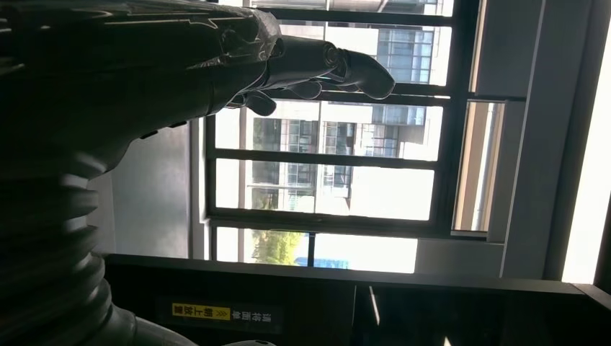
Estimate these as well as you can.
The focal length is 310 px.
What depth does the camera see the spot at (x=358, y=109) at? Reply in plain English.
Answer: The camera is separated from the spot at (x=358, y=109) by 2.88 metres.
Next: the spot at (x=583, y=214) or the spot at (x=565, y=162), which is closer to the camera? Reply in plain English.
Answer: Looking at the spot at (x=583, y=214) and the spot at (x=565, y=162), what sits nearer the lens is the spot at (x=583, y=214).
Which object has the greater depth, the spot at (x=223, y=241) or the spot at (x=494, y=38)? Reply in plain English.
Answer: As for the spot at (x=223, y=241) and the spot at (x=494, y=38), the farther away is the spot at (x=223, y=241).
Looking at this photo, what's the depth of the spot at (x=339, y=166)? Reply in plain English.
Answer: The distance from the camera to the spot at (x=339, y=166) comes out to 2.97 metres.
